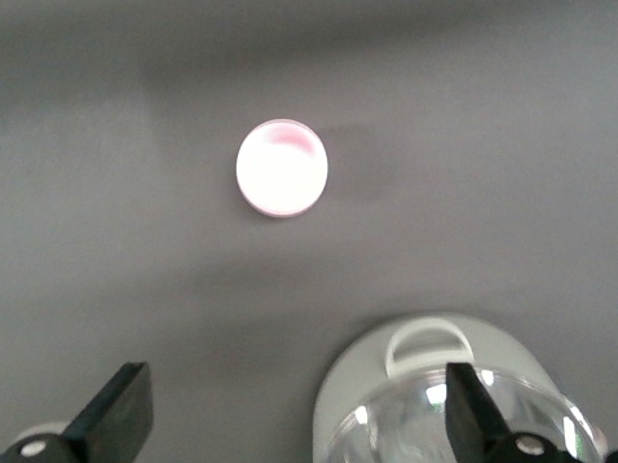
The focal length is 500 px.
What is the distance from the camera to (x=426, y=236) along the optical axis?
508 mm

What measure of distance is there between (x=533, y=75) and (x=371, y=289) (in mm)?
266

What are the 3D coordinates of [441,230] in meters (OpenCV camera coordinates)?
(0.135, -0.001, 0.507)

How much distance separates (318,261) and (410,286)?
98 millimetres

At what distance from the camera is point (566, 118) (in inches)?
18.91

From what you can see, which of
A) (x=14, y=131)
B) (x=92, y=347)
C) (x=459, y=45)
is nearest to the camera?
(x=459, y=45)

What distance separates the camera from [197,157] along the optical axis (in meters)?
0.501

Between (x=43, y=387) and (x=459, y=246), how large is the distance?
18.46 inches

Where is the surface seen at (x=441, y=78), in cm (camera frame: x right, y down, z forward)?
(13.0, -15.0, 47.8)

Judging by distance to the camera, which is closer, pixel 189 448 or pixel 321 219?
pixel 321 219

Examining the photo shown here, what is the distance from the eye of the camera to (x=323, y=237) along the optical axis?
512 millimetres

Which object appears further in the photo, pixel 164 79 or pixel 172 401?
pixel 172 401

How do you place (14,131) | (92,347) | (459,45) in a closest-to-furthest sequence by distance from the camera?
(459,45) → (14,131) → (92,347)

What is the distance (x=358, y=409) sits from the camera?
420 mm

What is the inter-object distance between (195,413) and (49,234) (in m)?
0.244

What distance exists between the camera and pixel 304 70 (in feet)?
1.581

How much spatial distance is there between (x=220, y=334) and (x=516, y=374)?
292mm

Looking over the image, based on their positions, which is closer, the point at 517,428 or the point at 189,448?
the point at 517,428

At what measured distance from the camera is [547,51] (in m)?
0.469

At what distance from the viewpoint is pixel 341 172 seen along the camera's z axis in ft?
1.637

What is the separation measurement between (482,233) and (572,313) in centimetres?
12.9

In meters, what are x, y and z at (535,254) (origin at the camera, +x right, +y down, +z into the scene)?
(0.233, 0.023, 0.507)

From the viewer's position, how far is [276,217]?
20.02 inches
